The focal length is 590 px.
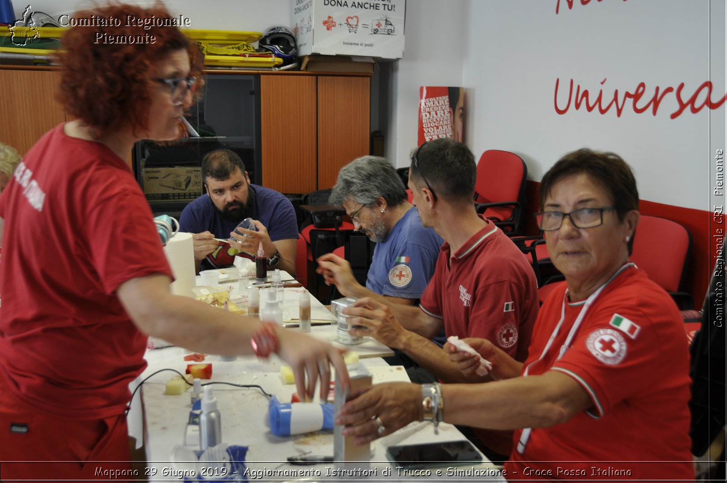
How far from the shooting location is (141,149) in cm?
545

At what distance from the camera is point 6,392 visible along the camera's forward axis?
4.68 feet

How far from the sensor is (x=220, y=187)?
3.49 metres

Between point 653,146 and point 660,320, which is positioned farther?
point 653,146

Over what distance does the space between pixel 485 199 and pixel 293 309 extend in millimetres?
3027

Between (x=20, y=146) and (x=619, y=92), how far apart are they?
488 cm

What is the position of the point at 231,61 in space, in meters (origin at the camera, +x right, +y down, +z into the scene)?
(-1.21, -1.65, 5.42)

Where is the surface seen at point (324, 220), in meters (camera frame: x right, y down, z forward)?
(-0.33, -0.18, 4.95)

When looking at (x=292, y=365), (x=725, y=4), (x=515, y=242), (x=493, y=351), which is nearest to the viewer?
(x=292, y=365)

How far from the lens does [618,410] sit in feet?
4.40

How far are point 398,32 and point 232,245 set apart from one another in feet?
10.6

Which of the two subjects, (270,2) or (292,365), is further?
(270,2)

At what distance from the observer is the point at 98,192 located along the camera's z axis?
3.94 ft

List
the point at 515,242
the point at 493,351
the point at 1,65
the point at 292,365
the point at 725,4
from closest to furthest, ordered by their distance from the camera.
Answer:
the point at 292,365 → the point at 493,351 → the point at 725,4 → the point at 515,242 → the point at 1,65

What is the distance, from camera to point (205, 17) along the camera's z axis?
5703 millimetres

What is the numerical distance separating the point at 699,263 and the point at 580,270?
2.25 meters

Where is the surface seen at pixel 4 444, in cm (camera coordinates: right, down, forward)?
(-87, 49, 142)

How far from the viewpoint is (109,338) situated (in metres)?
1.42

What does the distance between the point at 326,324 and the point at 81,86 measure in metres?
1.44

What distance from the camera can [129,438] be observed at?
170 cm

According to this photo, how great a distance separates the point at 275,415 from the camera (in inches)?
59.9

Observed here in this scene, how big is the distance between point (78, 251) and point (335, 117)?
4781 mm
